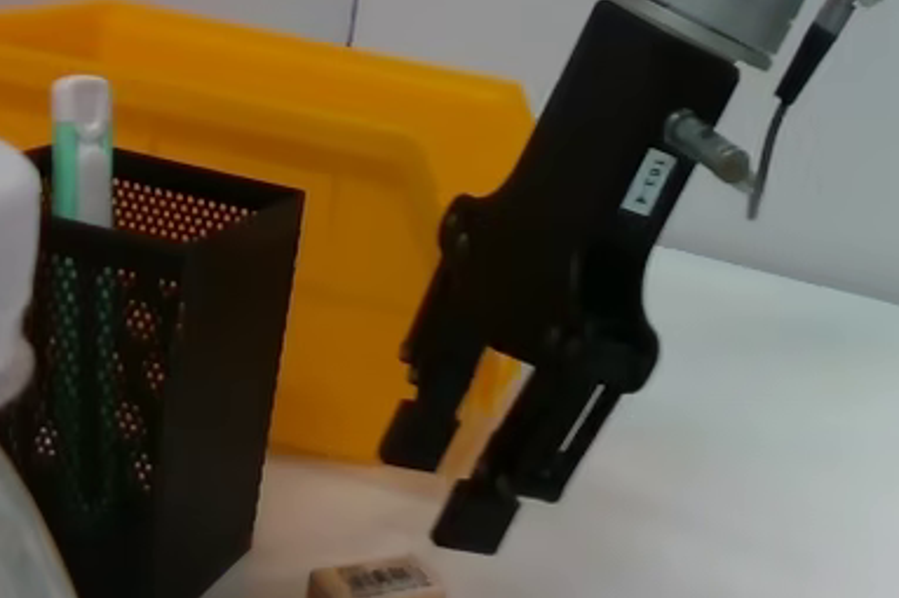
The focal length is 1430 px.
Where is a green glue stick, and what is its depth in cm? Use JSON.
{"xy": [83, 181], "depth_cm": 38.1}
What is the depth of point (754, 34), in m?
0.350
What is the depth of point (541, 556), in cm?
44.6
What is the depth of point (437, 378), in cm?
38.4
